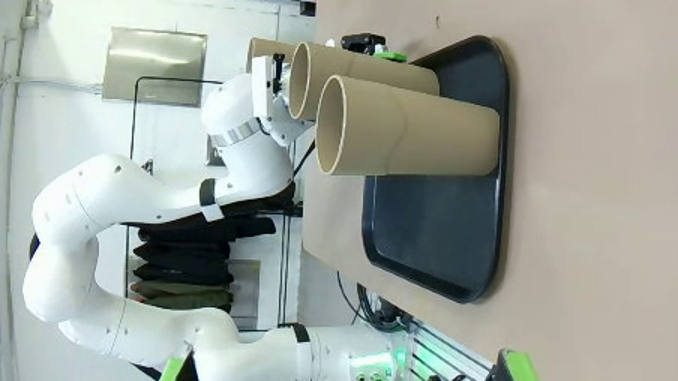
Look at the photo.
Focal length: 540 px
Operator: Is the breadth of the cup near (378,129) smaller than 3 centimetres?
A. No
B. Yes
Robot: A. No
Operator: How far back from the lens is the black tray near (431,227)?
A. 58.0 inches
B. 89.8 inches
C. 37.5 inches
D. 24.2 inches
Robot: D. 24.2 inches
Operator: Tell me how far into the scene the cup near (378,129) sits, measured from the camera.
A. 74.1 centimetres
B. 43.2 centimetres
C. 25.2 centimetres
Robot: B. 43.2 centimetres
